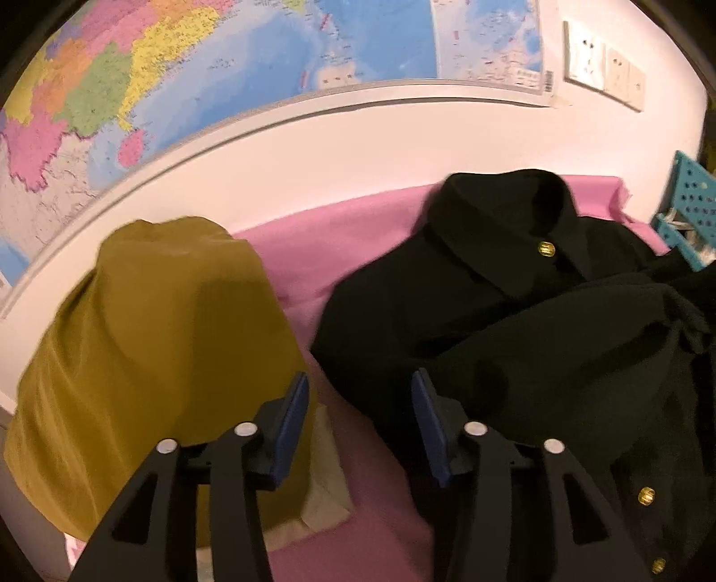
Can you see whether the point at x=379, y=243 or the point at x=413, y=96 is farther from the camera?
the point at x=379, y=243
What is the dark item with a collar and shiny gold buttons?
It is a black button-up garment, like a shirt or jacket.
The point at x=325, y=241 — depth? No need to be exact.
around 29 centimetres
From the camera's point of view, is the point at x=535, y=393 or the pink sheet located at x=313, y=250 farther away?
the pink sheet located at x=313, y=250
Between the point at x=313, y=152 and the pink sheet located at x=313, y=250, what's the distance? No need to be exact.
around 11 centimetres
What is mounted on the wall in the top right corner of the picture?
White electrical sockets
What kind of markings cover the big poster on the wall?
Colourful map regions and blue sea
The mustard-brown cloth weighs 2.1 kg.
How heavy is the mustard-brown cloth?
2.1 kg
